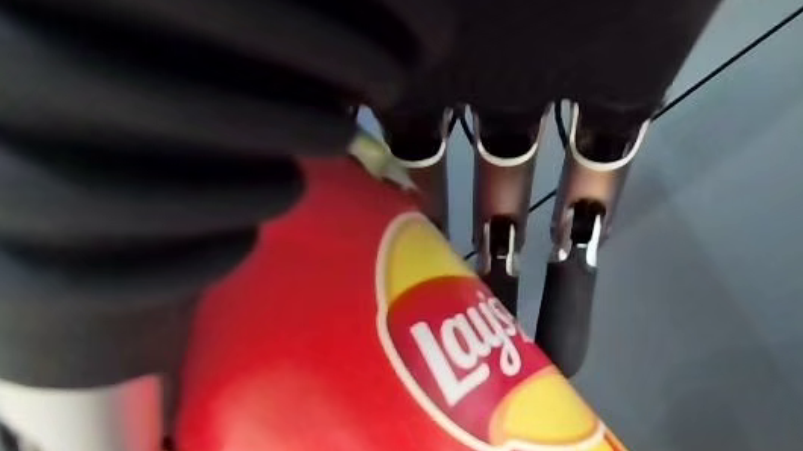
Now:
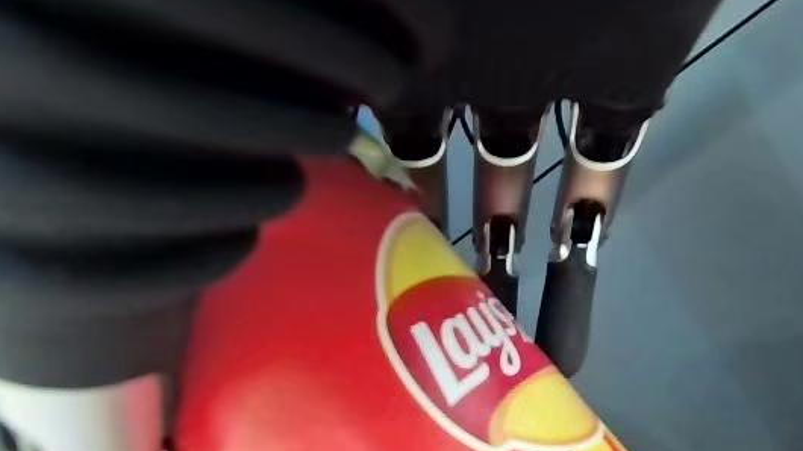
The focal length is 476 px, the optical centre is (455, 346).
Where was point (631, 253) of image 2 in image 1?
hidden
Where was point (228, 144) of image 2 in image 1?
on the gripper
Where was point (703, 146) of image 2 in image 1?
[626, 227]
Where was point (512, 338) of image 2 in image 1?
on the gripper
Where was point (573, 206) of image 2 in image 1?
on the gripper
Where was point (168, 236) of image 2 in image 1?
on the gripper
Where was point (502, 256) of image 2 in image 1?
on the gripper
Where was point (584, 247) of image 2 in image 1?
on the gripper
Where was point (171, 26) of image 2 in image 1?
on the gripper
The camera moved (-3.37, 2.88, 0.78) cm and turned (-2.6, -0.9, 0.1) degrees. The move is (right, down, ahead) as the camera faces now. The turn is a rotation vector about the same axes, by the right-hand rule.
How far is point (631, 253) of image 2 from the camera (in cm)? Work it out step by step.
Same point in image 1: hidden, so can't triangulate
Depth ≈ 27.6 cm
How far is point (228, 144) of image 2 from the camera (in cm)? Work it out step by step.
Same point in image 1: it moves with the camera, so can't triangulate
Depth ≈ 4.8 cm
